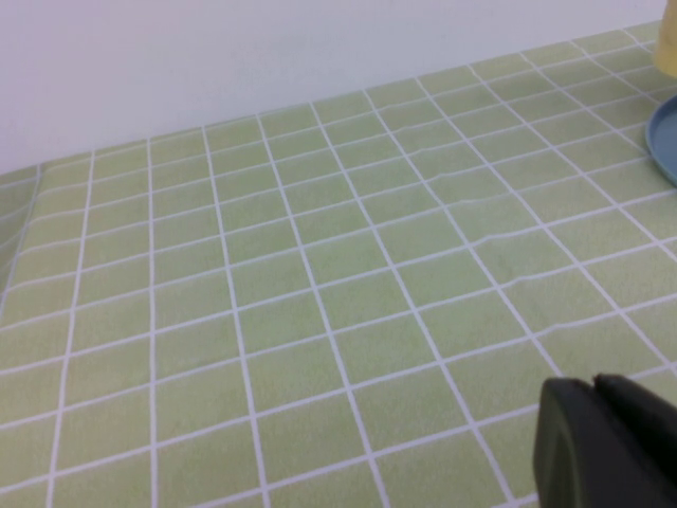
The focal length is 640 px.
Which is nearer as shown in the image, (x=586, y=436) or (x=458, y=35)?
(x=586, y=436)

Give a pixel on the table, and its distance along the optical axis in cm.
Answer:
(317, 275), 42.2 cm

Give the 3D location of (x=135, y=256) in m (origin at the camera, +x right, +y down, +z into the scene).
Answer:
(-0.150, -0.002, 0.473)

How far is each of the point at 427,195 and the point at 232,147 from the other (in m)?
0.205

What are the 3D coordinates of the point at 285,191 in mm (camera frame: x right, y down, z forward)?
(-45, -55, 515)

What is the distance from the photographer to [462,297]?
0.383 meters

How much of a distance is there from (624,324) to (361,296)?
0.488ft

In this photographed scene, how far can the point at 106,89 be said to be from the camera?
59.1 cm

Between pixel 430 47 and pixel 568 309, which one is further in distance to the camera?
pixel 430 47

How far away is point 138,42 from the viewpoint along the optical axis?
0.571m

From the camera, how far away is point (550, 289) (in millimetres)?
378

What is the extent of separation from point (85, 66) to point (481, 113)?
13.88 inches

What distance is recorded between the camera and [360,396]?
335mm

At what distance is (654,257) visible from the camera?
15.25 inches

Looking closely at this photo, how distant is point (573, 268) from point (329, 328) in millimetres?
152

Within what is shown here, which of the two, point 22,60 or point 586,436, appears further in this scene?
point 22,60

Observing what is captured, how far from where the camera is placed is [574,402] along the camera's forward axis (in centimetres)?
10.0

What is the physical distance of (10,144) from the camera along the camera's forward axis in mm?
604
